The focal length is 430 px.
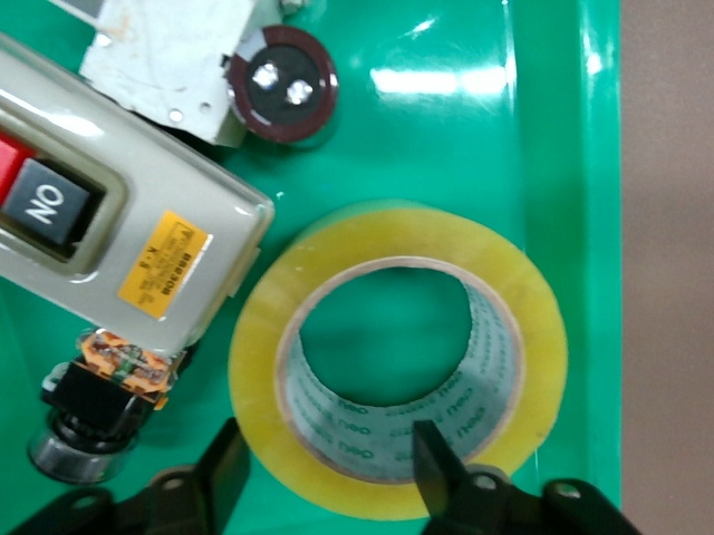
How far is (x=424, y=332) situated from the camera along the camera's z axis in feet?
0.627

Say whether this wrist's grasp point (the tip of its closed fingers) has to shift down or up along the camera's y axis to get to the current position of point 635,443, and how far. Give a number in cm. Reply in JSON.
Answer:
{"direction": "down", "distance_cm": 2.2}

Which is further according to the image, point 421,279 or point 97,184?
point 421,279

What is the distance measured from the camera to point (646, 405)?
0.206 metres

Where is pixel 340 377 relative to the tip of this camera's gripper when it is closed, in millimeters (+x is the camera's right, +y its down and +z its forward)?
(2, -15, 29)

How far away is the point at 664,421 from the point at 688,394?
18 mm

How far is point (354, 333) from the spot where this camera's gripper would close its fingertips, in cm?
4.4

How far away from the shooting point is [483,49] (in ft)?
0.539

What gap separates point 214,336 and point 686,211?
21.0 cm

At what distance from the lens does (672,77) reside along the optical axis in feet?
0.566

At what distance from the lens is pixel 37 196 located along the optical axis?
116 mm

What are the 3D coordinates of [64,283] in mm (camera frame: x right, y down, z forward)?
(-85, 3, 123)

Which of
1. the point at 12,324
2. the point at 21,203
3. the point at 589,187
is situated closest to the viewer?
the point at 21,203

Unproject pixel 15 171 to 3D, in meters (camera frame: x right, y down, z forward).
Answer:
(-0.093, -0.027, 0.116)

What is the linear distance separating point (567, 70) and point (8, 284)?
8.85 inches

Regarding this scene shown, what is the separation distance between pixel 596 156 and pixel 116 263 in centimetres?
15.9

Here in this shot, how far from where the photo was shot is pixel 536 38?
15.6cm

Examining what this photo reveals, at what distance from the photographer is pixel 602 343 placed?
0.166 meters

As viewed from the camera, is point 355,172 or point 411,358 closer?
point 355,172

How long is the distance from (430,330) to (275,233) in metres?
0.079

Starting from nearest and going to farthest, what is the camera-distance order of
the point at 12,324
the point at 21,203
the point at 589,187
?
the point at 21,203 < the point at 589,187 < the point at 12,324

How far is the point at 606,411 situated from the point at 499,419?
53 mm

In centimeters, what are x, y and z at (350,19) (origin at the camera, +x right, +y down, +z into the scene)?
(-0.4, -9.4, 15.9)

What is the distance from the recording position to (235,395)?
0.451ft

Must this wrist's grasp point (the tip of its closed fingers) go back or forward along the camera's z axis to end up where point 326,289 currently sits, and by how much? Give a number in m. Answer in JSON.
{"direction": "back", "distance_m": 0.032}

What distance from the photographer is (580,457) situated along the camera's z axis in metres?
0.183

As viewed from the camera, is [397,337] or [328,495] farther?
[397,337]
